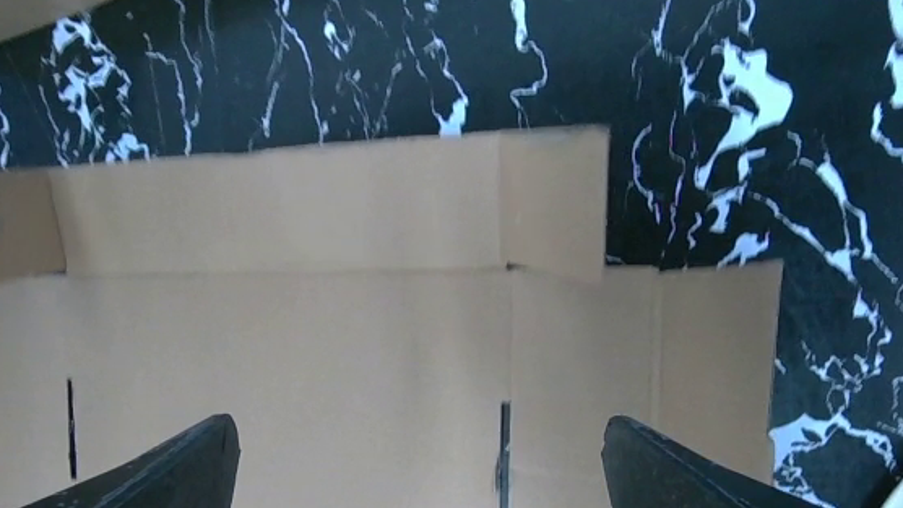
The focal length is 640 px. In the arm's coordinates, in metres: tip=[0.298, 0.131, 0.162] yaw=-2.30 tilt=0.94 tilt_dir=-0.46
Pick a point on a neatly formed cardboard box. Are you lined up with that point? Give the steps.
Neatly formed cardboard box: pixel (356, 297)
Where the gripper would land if lowered straight down: (533, 398)
Gap right in the picture ≈ -0.086 m
Gap up in the picture ≈ 0.049 m
Picture right, in the arm's axes = (cos(yaw), sin(yaw)) = (cos(-2.30), sin(-2.30)) = (-0.666, -0.746)
Picture up, in the arm's axes = (-sin(yaw), cos(yaw)) = (0.746, -0.666)
Move = gap right · picture right + gap up · picture up = -0.086 · (-0.666, -0.746) + 0.049 · (0.746, -0.666) = (0.094, 0.032) m
Goal = tip + move = (0.298, 0.131) + (0.094, 0.032) = (0.392, 0.163) m
Distance to move = √(0.094² + 0.032²) = 0.099 m
Lined up (within 0.02 m)? 0.099 ≥ 0.02, so no
